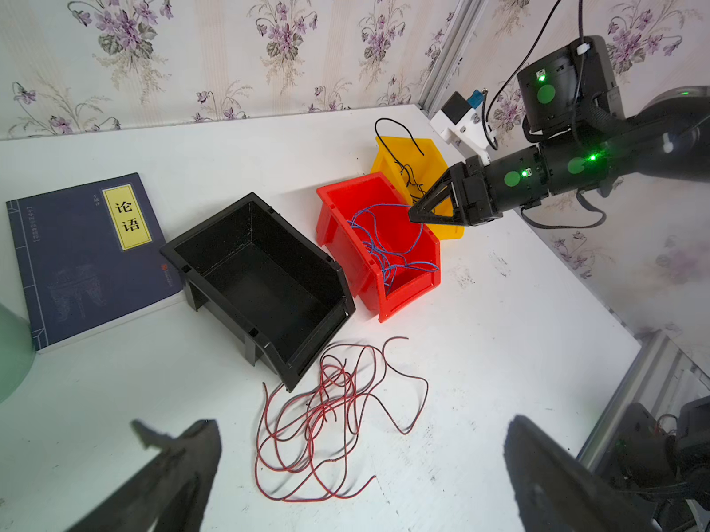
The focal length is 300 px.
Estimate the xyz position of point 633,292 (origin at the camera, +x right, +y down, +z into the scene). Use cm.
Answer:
(58.4, 5.2, 60.7)

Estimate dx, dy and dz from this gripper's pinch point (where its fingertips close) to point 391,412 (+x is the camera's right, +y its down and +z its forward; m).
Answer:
(0.040, 0.113, 0.258)

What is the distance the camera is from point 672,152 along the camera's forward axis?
221mm

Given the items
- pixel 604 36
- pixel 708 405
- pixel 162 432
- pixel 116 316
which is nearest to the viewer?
pixel 162 432

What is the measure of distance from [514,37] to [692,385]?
73.1 cm

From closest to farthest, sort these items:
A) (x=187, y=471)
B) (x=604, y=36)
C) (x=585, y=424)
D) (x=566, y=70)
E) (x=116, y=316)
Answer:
(x=187, y=471), (x=566, y=70), (x=116, y=316), (x=585, y=424), (x=604, y=36)

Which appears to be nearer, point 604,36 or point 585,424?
point 585,424

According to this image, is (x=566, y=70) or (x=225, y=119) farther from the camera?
(x=225, y=119)

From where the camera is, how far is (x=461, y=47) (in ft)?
2.37

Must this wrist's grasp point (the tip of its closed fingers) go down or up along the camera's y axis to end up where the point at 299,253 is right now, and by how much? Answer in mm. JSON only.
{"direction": "up", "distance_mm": 63}

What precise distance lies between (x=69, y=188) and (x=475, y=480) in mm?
583

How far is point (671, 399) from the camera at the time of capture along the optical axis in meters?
0.49

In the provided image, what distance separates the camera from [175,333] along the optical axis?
13.10 inches

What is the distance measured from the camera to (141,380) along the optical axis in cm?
30.2

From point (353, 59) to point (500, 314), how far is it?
0.56 m

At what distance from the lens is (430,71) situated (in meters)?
0.78

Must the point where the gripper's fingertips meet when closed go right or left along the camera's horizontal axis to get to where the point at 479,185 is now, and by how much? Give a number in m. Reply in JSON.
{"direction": "right", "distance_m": 0.130}

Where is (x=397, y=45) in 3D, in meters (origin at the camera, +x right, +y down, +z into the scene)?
(0.096, -0.466, 0.665)

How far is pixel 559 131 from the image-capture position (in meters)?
0.29

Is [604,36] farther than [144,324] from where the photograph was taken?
Yes

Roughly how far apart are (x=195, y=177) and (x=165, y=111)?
0.15 meters

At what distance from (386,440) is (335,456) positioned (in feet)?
0.20

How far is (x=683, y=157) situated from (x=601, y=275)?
1.729ft

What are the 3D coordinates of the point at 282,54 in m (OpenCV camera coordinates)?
(-0.130, -0.361, 0.543)

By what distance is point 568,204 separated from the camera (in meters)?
0.66

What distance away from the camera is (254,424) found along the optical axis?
0.31 m

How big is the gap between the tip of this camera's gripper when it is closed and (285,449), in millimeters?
256
